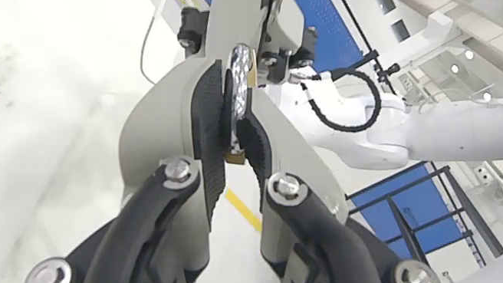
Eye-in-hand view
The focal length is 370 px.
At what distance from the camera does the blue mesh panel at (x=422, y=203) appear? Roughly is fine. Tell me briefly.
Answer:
Roughly 3.19 metres.
